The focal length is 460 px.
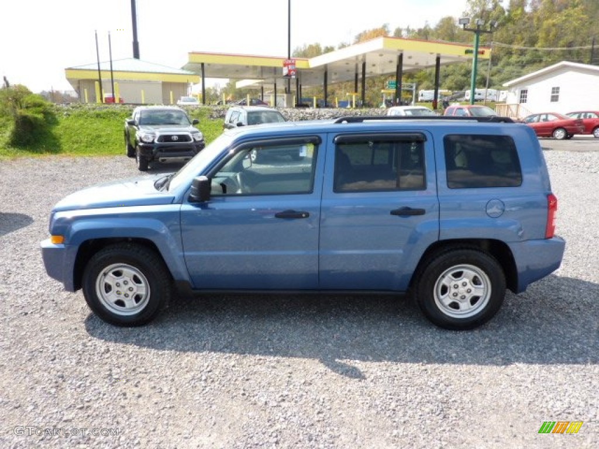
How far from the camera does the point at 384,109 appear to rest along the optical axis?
94.9ft

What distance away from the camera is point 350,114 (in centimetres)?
2583

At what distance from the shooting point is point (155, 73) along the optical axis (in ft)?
132

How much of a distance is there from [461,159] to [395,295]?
1.33 metres

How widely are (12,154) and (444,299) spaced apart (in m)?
18.5

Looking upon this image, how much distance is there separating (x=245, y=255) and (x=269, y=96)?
57579 mm

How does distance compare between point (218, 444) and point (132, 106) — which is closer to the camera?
point (218, 444)

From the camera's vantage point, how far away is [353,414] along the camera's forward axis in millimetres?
3023

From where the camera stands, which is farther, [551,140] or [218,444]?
[551,140]

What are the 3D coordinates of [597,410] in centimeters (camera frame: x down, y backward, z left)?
(123, -306, -198)

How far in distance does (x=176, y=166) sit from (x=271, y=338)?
12.0 metres

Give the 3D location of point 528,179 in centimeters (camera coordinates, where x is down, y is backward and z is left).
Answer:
(-39, -394, -195)

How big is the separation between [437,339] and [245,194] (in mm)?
2073

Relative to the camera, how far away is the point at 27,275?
217 inches

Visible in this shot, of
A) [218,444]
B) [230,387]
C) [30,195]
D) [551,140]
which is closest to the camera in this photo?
[218,444]

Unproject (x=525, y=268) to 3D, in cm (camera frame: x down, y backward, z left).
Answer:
(38, -401, -196)

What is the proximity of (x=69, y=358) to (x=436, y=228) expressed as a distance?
3.18m

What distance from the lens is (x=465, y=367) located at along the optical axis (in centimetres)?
356

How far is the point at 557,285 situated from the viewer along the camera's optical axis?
5.15 meters

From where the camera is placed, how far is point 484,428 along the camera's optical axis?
2.89 metres

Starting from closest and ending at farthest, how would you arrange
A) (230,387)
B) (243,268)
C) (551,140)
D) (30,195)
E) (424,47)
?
1. (230,387)
2. (243,268)
3. (30,195)
4. (551,140)
5. (424,47)

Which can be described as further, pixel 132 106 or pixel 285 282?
pixel 132 106

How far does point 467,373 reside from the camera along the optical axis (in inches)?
137
